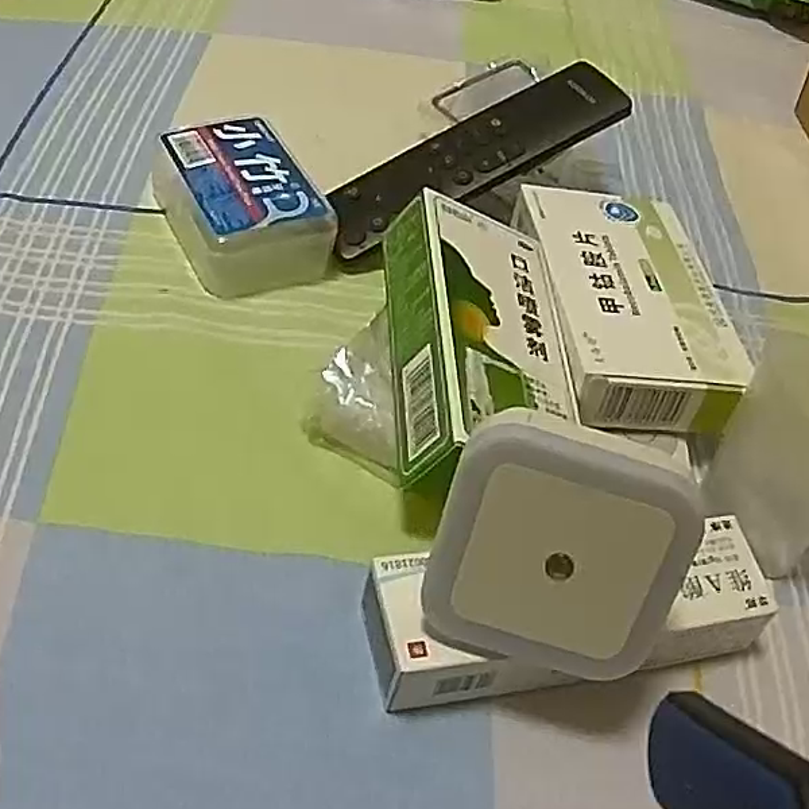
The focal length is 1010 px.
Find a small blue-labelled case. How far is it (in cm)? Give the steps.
Location: (246, 202)
Edge pixels: (178, 235), (306, 174)
Apparent size = sqrt((306 - 178)^2 + (235 - 174)^2) = 142 px
Actual size: about 5.8 cm
Distance from the camera = focal length * actual size / apparent size = 1010 * 5.8 / 142 = 41.3 cm
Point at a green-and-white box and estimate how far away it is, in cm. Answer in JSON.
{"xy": [455, 331], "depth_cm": 31.7}
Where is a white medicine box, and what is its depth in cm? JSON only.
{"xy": [631, 301], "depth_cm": 35.8}
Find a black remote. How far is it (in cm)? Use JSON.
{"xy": [482, 155], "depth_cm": 41.6}
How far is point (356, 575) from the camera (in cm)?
31.7
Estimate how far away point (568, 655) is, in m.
0.260
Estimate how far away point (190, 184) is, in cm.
39.5
